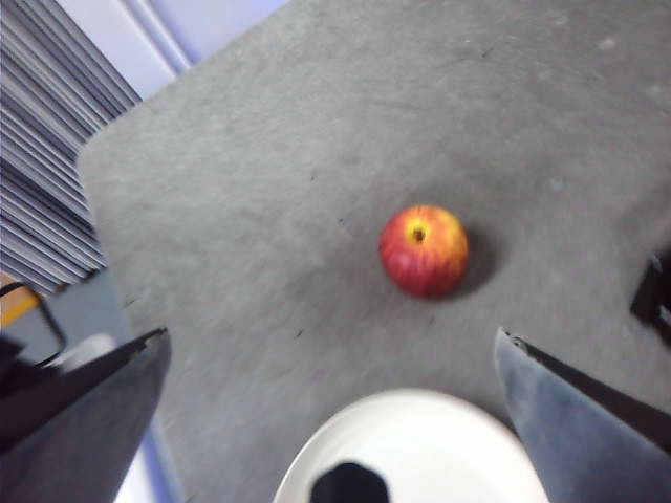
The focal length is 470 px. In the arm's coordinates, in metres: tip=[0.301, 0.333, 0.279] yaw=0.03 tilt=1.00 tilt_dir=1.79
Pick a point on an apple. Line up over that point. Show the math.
Apple: pixel (421, 250)
Spot straight below the gripper: (440, 484)
Error right in the image ≈ 0.010 m, after correcting for the viewing angle (in raw pixels, the point is left of the landing spot)
Error up in the image ≈ 0.152 m
Image right, in the arm's axes = (cos(yaw), sin(yaw)) = (cos(0.03), sin(0.03)) = (1.000, 0.030)
Image up, in the arm's axes = (-sin(yaw), cos(yaw)) = (-0.030, 1.000)
Move = error right * image right + error up * image up = 0.010 * (1.000, 0.030) + 0.152 * (-0.030, 1.000) = (0.005, 0.152) m
New position = tip + move = (0.301, 0.333) + (0.005, 0.152) = (0.306, 0.485) m
Length of the move = sqrt(0.005^2 + 0.152^2) = 0.152 m
Already lined up (within 0.02 m)? 0.152 >= 0.02, so no
